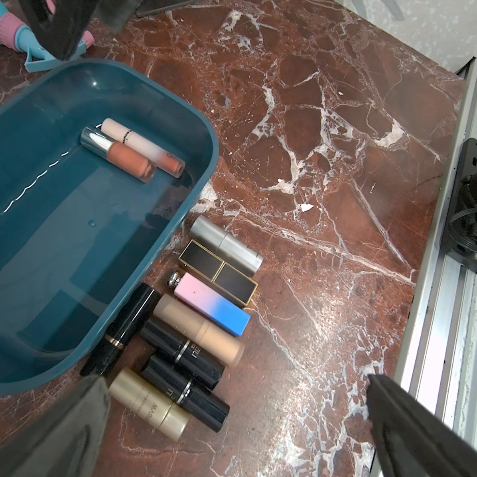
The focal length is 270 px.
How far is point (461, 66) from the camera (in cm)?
52.3
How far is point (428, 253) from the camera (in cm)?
32.5
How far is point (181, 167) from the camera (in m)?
0.286
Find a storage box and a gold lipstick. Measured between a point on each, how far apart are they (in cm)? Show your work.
Storage box: pixel (18, 248), depth ≈ 23.8 cm
Gold lipstick: pixel (149, 404), depth ≈ 20.3 cm
Gap in the image plane ≈ 16.8 cm
Depth gap = 23.8 − 20.3 = 3.5 cm
Distance = √(gap in the image plane² + depth gap²) = √(16.8² + 3.5²) = 17.2 cm
